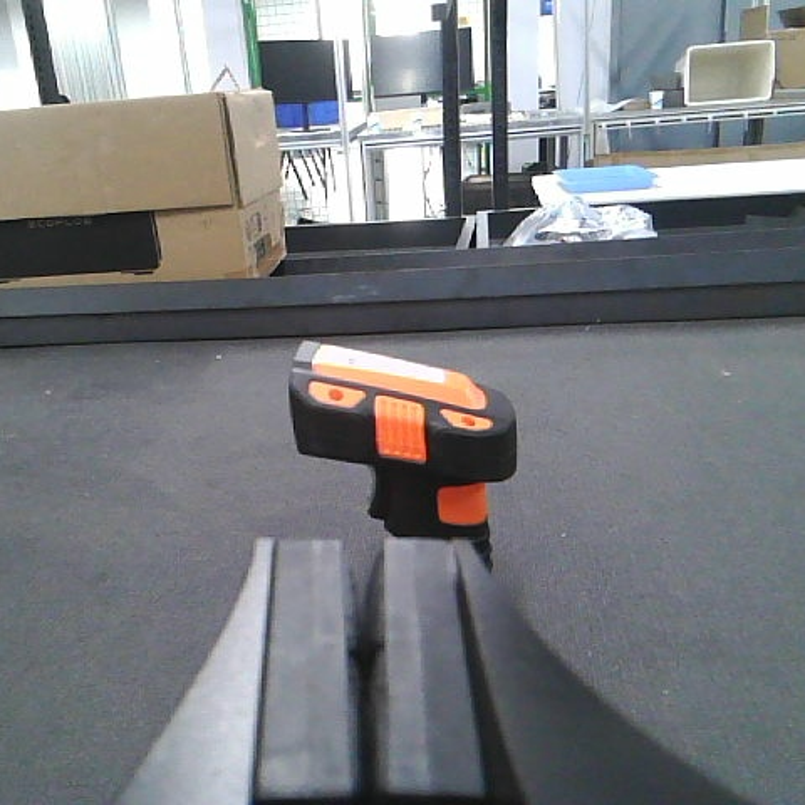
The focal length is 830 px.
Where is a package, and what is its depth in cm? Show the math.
Location: (151, 188)
Edge pixels: (64, 104), (78, 281)
Size in pixels = sqrt((78 - 64)^2 + (281 - 104)^2) = 178 px
Real size ≈ 22.0 cm
Distance = focal length * real size / size in pixels = 830 * 22.0 / 178 = 102.6 cm
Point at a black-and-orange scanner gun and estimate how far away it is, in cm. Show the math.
Location: (435, 431)
Edge pixels: (292, 416), (508, 476)
Size in pixels = sqrt((508 - 292)^2 + (476 - 416)^2) = 224 px
Real size ≈ 9.6 cm
Distance = focal length * real size / size in pixels = 830 * 9.6 / 224 = 35.6 cm
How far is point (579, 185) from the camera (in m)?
2.294
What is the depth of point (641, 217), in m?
1.710
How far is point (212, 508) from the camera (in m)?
0.632
